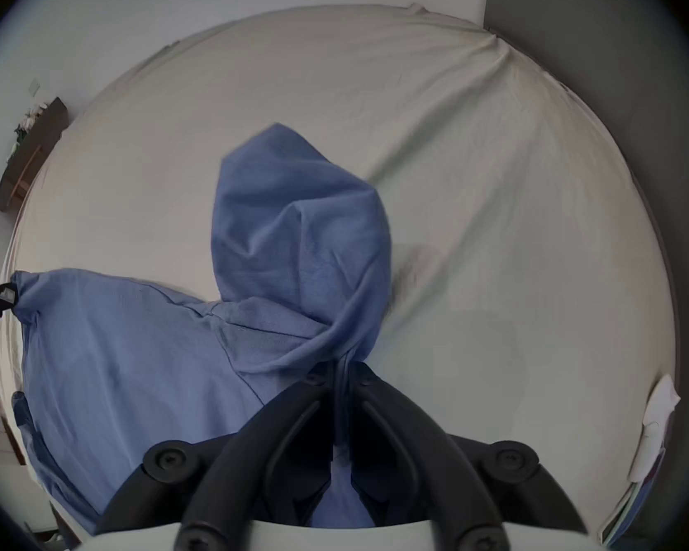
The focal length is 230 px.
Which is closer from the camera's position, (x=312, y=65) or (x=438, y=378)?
(x=438, y=378)

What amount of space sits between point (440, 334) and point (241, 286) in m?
0.111

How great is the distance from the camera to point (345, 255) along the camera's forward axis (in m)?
0.117

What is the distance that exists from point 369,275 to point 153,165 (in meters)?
0.251

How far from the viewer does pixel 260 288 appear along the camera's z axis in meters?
0.123

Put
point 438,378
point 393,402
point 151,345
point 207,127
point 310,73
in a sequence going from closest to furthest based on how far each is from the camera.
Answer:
point 393,402 → point 438,378 → point 151,345 → point 207,127 → point 310,73

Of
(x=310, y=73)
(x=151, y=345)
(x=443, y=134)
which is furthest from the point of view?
(x=310, y=73)

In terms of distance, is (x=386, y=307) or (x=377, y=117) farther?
(x=377, y=117)

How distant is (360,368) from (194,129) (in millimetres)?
274

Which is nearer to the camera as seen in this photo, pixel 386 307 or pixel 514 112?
pixel 386 307

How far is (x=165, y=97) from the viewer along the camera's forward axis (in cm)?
24.1

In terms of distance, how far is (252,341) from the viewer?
0.116m

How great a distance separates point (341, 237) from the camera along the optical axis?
11.8 centimetres

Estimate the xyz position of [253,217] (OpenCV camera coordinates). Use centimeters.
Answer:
(-5.3, -3.4, 12.7)

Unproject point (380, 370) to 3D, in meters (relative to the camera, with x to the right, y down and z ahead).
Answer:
(0.018, 0.048, 0.112)

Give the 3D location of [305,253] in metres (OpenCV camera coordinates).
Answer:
(-0.020, -0.011, 0.122)

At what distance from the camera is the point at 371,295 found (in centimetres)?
11.4

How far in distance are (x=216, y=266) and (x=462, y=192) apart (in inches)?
6.52

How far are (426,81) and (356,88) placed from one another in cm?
8.6

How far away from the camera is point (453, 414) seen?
0.333 ft

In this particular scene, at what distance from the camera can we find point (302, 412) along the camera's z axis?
0.231ft

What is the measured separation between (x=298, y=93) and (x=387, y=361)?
254 mm

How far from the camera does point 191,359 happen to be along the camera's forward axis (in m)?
0.124
